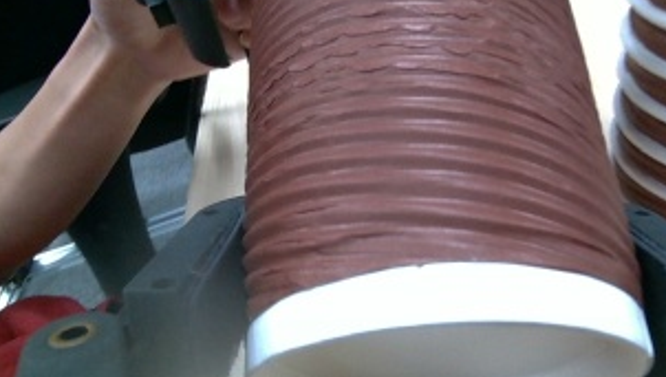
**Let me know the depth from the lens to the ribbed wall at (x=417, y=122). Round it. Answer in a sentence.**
The estimated depth of the ribbed wall at (x=417, y=122) from the camera is 6 centimeters.

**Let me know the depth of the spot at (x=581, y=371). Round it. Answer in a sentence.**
The estimated depth of the spot at (x=581, y=371) from the camera is 7 centimeters.

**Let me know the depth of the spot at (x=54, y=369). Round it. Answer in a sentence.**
The estimated depth of the spot at (x=54, y=369) from the camera is 6 centimeters.

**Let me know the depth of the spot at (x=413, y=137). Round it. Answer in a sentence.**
The estimated depth of the spot at (x=413, y=137) from the camera is 6 centimeters.

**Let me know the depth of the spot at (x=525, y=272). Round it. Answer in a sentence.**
The estimated depth of the spot at (x=525, y=272) from the camera is 5 centimeters.

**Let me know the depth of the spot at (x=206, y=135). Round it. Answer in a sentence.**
The estimated depth of the spot at (x=206, y=135) from the camera is 35 centimeters.

